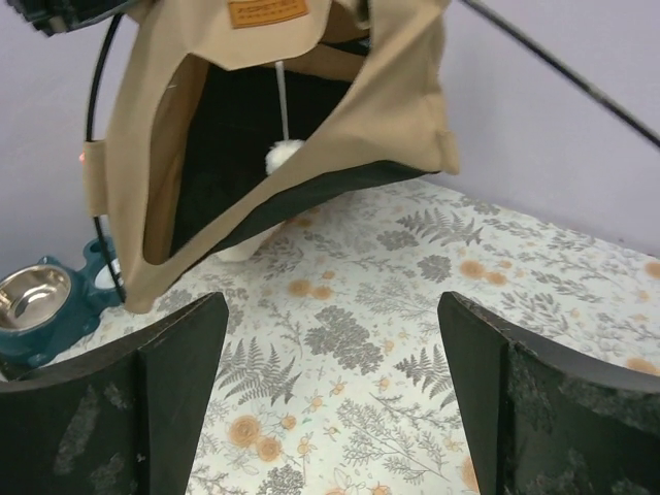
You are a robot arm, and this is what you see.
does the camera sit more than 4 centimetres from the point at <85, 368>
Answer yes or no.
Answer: yes
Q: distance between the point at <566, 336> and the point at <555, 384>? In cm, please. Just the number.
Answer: 58.8
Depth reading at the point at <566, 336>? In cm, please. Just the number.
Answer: 57.2
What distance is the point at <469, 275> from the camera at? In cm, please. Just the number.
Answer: 66.3
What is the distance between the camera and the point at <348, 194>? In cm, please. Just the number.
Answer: 83.4
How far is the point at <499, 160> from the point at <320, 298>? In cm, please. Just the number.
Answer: 40.6
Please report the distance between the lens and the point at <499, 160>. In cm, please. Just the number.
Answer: 72.3
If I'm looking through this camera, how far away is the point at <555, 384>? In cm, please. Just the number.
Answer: 7.1
